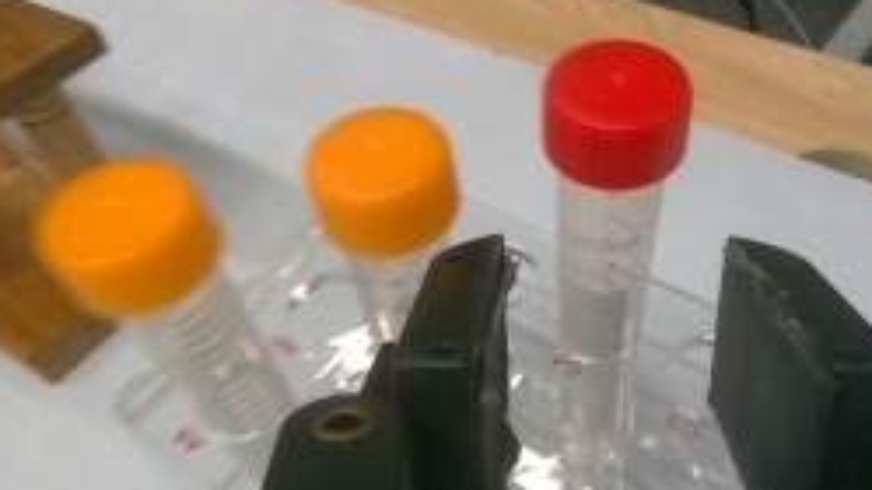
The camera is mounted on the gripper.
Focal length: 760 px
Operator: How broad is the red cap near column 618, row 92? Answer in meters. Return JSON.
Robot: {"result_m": 0.019}
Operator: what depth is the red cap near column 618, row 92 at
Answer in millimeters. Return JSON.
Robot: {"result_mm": 103}
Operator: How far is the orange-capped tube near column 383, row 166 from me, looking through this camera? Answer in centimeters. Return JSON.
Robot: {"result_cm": 10.4}
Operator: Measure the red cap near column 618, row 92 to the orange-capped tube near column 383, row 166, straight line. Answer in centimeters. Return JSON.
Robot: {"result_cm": 3.3}
